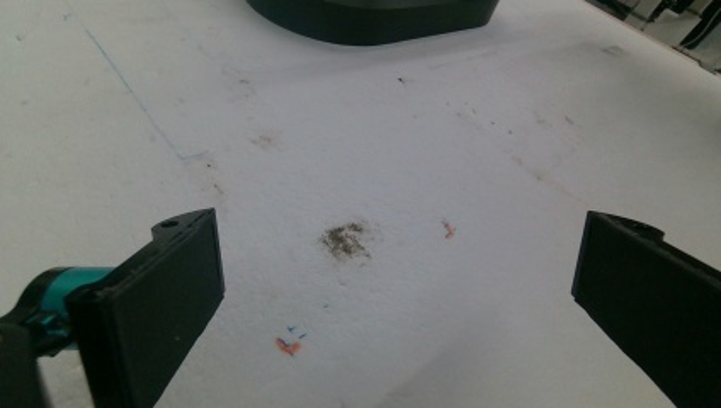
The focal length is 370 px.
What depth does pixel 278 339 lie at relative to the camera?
0.135m

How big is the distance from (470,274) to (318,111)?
130mm

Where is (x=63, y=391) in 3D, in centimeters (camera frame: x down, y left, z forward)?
(5.1, 8.1, 10.0)

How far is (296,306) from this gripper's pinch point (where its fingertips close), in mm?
57

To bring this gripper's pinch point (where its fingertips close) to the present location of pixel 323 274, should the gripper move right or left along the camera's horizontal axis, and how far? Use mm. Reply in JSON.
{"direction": "left", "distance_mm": 25}

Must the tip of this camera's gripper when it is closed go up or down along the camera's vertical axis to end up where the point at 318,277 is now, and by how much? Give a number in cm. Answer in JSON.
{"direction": "down", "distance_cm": 2.4}

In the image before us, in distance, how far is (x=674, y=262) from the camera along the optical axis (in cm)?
7.0

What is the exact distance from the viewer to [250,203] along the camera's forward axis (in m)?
0.171

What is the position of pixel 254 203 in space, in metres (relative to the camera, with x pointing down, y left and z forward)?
(0.000, 0.049, 0.171)

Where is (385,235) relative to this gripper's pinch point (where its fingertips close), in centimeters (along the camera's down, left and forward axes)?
(0.8, -0.2, 6.5)

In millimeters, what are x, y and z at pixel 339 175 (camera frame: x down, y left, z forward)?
(-15, 11, 196)

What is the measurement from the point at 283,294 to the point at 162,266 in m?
0.085

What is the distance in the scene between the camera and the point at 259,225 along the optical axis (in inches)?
6.46

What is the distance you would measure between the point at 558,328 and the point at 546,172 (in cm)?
11.7

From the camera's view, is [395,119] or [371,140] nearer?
[371,140]

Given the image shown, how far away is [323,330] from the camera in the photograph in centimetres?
14.2

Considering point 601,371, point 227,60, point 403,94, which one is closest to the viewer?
point 601,371

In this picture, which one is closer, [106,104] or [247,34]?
[106,104]

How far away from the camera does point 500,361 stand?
15.2 centimetres

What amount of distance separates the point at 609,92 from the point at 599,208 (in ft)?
0.652

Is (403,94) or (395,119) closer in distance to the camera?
(395,119)

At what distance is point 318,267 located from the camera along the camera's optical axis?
15.8cm

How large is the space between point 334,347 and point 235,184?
0.088 meters

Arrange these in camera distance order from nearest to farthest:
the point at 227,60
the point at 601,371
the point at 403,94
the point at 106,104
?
1. the point at 601,371
2. the point at 106,104
3. the point at 227,60
4. the point at 403,94

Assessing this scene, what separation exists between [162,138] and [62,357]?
0.113 m

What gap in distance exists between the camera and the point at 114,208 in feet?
0.497

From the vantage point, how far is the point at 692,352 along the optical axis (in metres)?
0.066
